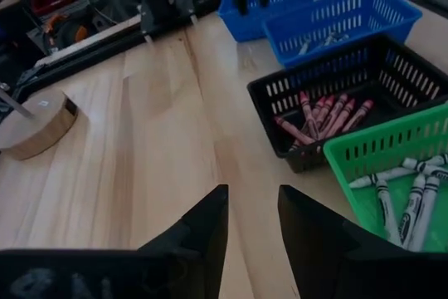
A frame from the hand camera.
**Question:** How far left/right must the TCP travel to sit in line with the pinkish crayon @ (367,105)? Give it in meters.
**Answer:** right 0.132

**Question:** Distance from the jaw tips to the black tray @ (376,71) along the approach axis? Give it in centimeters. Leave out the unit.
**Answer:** 21.8

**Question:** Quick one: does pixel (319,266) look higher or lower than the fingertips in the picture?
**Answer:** lower

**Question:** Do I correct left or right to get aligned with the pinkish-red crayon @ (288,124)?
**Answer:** right

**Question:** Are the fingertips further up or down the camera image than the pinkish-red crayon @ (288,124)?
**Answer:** down

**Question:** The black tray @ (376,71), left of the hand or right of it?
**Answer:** right

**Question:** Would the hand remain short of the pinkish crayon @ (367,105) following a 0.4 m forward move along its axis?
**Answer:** nope

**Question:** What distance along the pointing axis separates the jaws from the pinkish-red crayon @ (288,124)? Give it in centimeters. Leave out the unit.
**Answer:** 18.5

